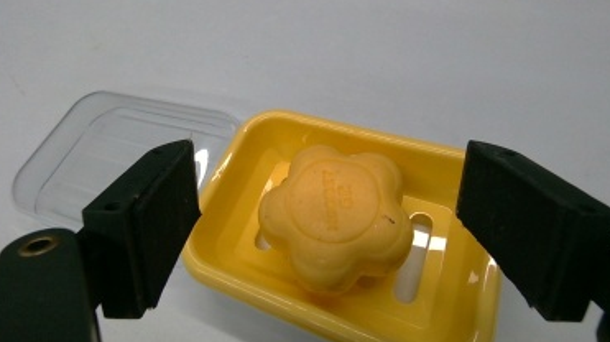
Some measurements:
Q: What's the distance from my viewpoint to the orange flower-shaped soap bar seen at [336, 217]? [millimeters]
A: about 139 mm
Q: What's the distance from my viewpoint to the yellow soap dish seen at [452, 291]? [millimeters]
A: about 150 mm
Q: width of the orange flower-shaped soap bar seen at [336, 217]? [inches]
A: about 2.3 in
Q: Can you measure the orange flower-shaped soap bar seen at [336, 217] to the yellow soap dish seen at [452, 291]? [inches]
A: about 2.4 in
